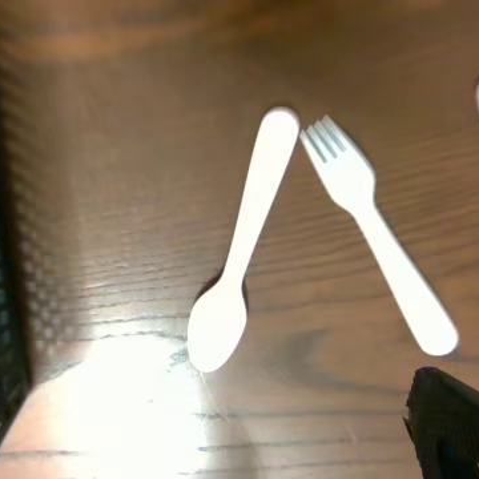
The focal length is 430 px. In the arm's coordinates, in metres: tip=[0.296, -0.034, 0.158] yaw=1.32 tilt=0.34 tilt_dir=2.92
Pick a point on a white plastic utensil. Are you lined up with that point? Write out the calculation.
White plastic utensil: at (220, 312)
Going straight down, the gripper lands at: (206, 269)
Gap right in the picture ~ 0.009 m
Gap up in the picture ~ -0.028 m
Picture right, in the arm's axes = (cos(yaw), sin(yaw)) = (cos(1.32), sin(1.32)) = (0.248, 0.969)
Picture up, in the arm's axes = (-sin(yaw), cos(yaw)) = (-0.969, 0.248)
Move = gap right * picture right + gap up * picture up = 0.009 * (0.248, 0.969) + (-0.028) * (-0.969, 0.248) = (0.029, 0.002) m
Goal = tip + move = (0.296, -0.034) + (0.029, 0.002) = (0.325, -0.032) m
Length of the move = sqrt(0.029**2 + 0.002**2) = 0.029 m
Lined up (within 0.02 m)? 0.029 >= 0.02, so no
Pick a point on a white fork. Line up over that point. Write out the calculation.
White fork: at (346, 173)
Going straight down, the gripper lands at: (206, 269)
Gap right in the picture ~ 0.083 m
Gap up in the picture ~ 0.058 m
Picture right, in the arm's axes = (cos(yaw), sin(yaw)) = (cos(1.32), sin(1.32)) = (0.248, 0.969)
Picture up, in the arm's axes = (-sin(yaw), cos(yaw)) = (-0.969, 0.248)
Move = gap right * picture right + gap up * picture up = 0.083 * (0.248, 0.969) + 0.058 * (-0.969, 0.248) = (-0.036, 0.095) m
Goal = tip + move = (0.296, -0.034) + (-0.036, 0.095) = (0.260, 0.061) m
Length of the move = sqrt((-0.036)**2 + 0.095**2) = 0.102 m
Lined up before moving (within 0.02 m)? 0.102 >= 0.02, so no
